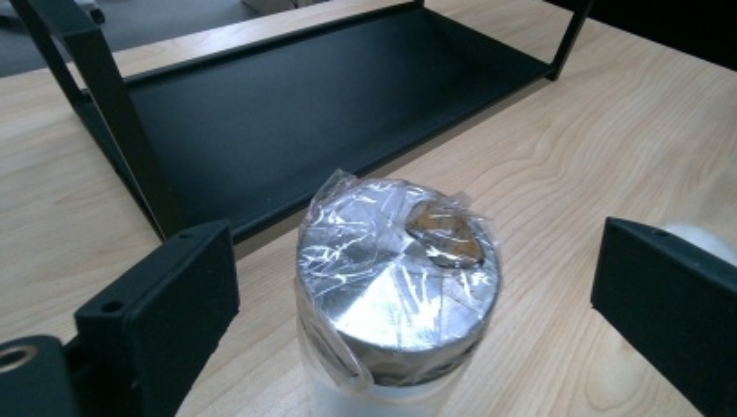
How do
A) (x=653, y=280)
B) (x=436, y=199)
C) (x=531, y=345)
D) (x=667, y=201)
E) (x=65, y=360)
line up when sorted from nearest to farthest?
(x=65, y=360) → (x=653, y=280) → (x=436, y=199) → (x=531, y=345) → (x=667, y=201)

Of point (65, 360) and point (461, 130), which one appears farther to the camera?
point (461, 130)

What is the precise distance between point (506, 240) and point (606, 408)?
11.1cm

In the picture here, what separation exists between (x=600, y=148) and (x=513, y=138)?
3.05 inches

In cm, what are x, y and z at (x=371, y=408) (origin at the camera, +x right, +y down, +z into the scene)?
(0.1, 6.1, 11.9)

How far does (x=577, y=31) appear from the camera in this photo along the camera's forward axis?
381 mm

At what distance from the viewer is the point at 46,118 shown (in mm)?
318

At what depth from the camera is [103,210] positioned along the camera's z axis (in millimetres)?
260

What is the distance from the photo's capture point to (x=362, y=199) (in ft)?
0.393

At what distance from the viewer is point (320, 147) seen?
0.299 meters

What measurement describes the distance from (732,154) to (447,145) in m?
0.266

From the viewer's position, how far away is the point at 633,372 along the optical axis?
0.692 ft

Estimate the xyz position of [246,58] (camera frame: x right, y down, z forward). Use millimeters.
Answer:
(-116, -142, 374)

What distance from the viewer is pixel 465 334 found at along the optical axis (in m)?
0.099

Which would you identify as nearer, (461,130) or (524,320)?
(524,320)

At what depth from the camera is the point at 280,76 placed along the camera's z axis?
0.357 meters

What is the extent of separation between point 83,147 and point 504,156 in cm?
33.3

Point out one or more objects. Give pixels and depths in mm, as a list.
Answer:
- black two-tier metal shelf rack (286, 103): 330 mm
